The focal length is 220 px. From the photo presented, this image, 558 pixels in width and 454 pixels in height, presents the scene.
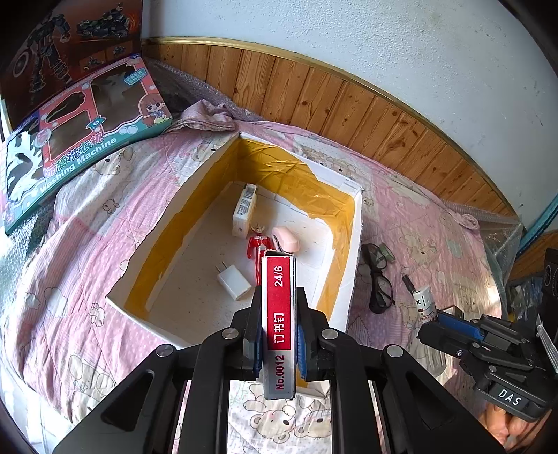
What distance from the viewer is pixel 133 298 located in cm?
19.6

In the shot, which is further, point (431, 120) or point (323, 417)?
point (431, 120)

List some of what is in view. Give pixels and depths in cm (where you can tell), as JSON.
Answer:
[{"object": "white charger", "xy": [233, 284], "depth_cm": 28.9}, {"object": "staple box", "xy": [279, 324], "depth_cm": 8.5}, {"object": "carton", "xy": [244, 212], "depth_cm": 31.7}, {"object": "toy box", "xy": [88, 129]}, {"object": "open container", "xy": [352, 251], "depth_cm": 26.3}]

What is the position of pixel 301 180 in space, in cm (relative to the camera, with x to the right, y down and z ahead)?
(3.9, -9.6, 35.7)

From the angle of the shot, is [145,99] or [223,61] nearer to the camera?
[145,99]

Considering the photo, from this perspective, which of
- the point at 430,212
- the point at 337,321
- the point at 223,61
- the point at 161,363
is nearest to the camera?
the point at 161,363

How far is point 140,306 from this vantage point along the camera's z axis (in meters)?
0.217

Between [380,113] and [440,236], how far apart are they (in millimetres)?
414

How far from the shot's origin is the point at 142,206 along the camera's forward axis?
0.332 meters

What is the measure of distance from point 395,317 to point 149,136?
63.6cm

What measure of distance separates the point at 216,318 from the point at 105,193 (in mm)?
304

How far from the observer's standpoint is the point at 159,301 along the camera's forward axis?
263 mm

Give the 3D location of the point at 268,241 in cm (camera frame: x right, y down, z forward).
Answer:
(-1.8, 0.7, 35.2)

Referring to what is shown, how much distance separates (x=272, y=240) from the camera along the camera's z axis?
36.5 centimetres

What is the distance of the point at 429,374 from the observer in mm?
49

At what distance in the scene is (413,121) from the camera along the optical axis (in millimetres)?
453

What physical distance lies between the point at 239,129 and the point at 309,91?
0.218m

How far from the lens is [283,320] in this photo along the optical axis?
8.5cm
